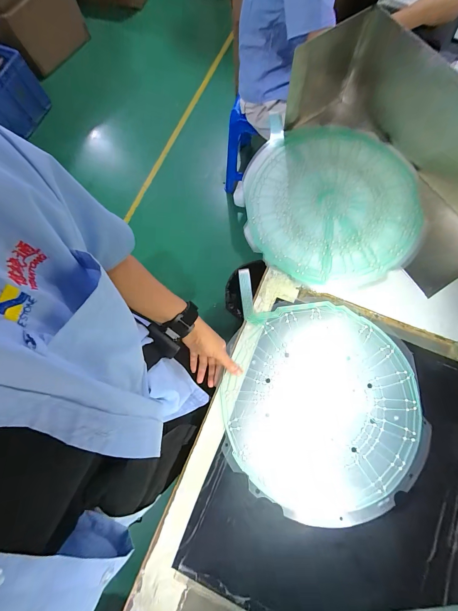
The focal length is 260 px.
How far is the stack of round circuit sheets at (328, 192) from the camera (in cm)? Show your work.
Endpoints: (235, 202), (421, 202)
Actual size ≈ 38.6 cm
Size in pixels = 421 - 235 = 186 px
Distance from the camera = focal length * actual size / size in pixels = 260 * 38.6 / 186 = 54.0 cm
